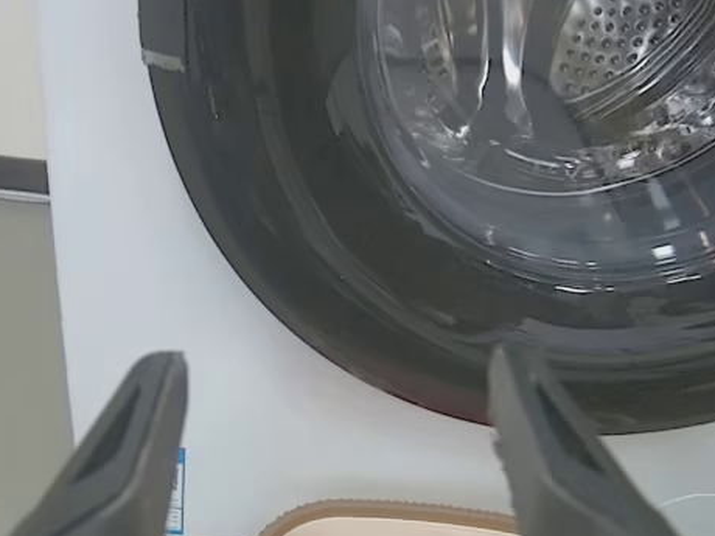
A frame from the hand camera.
Q1. The spot at pixel <558, 156> and the spot at pixel <519, 314>: distance? (Unit: cm) Just the number.
A1. 9.6

Q2. Compute the depth of the spot at pixel <589, 393> in camera coordinates. (Unit: cm) Just the number.
A2. 47.0

Q3. what depth is the spot at pixel <493, 291> at
(Unit: cm) Just the number.
A3. 45.6

